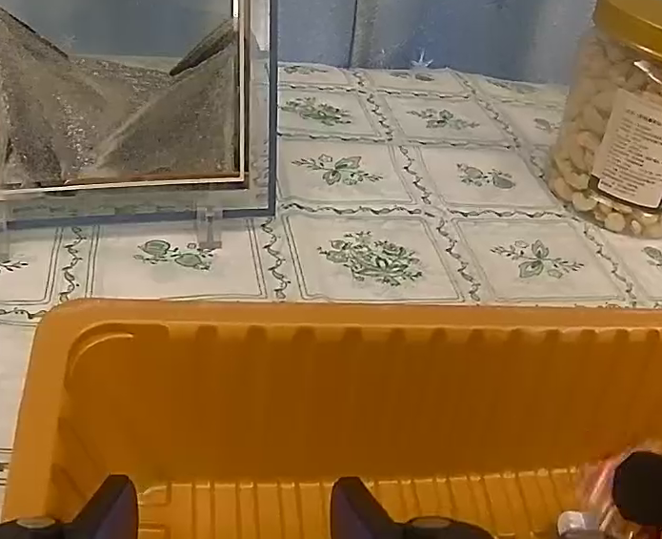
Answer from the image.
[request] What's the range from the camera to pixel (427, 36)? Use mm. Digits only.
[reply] 656
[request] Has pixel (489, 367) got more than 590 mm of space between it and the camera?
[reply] no
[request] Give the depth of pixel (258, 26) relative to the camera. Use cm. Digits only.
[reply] 34.2
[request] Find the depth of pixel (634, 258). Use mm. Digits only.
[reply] 416
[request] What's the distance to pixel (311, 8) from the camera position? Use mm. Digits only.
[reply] 571
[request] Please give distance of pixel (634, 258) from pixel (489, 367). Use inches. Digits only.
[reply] 8.7
